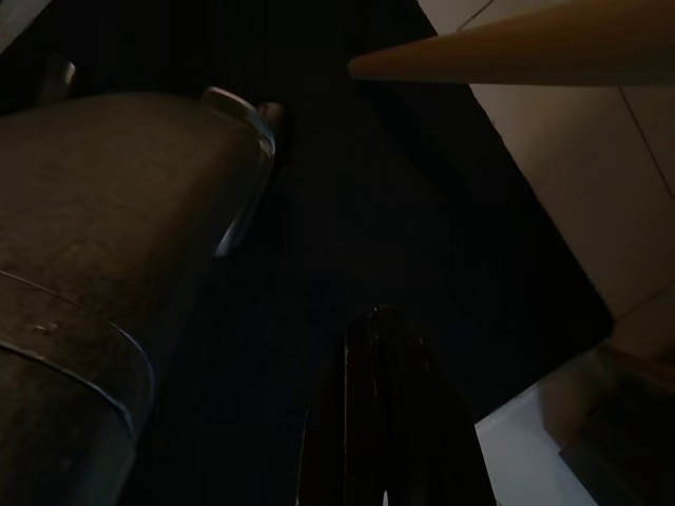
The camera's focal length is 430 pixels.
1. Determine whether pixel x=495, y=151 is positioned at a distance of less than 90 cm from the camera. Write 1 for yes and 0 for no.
1
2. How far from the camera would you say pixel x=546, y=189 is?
64.8 cm
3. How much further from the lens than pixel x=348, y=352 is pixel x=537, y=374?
64.1 cm
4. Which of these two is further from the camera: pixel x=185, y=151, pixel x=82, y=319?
Pixel x=185, y=151
